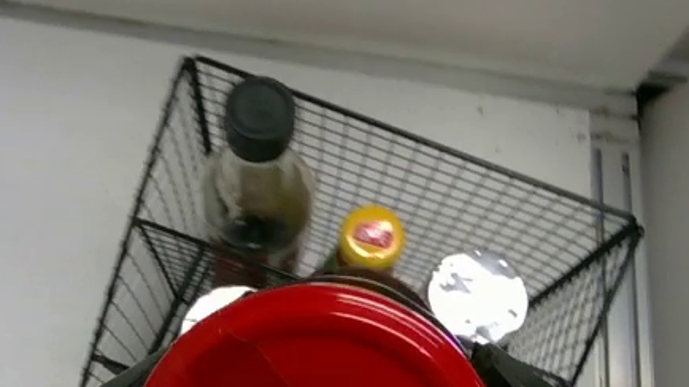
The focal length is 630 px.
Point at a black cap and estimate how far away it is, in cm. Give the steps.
Pixel: (259, 105)
Endpoints: (259, 78), (259, 162)
Size in pixels = 162 - 78 = 84 px
Actual size ≈ 3.5 cm
Distance = focal length × actual size / size in pixels = 630 × 3.5 / 84 = 26.2 cm
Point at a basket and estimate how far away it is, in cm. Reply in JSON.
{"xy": [569, 245], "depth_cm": 58.0}
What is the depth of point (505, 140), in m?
0.607
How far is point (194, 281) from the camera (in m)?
0.523
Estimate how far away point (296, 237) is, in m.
0.338
